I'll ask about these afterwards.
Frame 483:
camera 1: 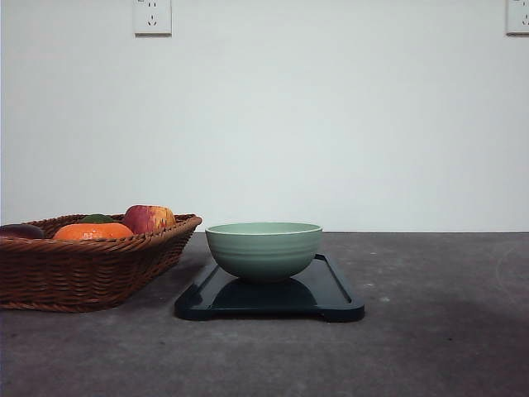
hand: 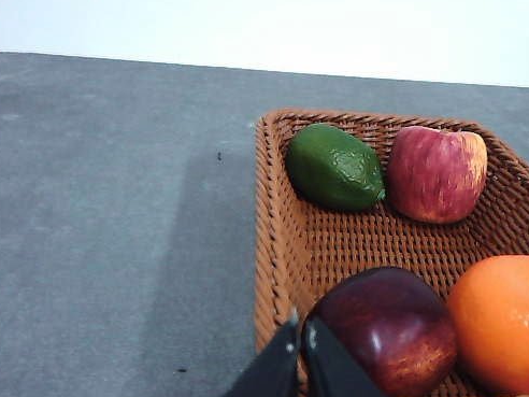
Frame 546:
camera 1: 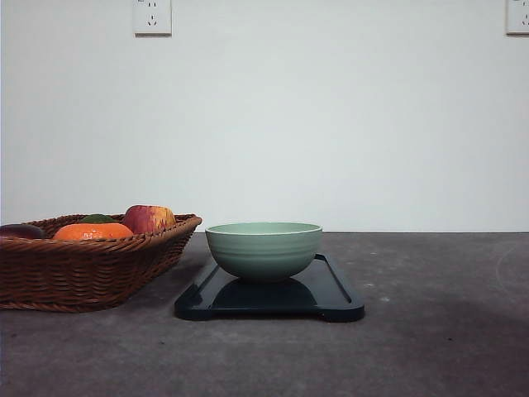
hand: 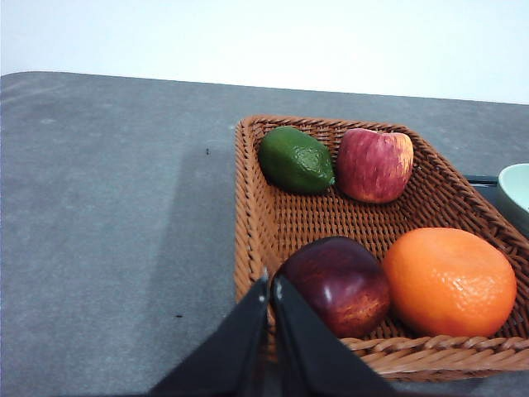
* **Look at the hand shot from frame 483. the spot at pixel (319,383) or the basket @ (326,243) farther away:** basket @ (326,243)
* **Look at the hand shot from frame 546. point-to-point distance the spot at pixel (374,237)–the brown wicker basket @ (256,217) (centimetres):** 13.3
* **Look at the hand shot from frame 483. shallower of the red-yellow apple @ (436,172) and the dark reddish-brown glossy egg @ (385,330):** dark reddish-brown glossy egg
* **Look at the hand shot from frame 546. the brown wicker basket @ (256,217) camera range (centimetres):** 24.8
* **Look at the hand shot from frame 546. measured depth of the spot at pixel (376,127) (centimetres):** 41.6
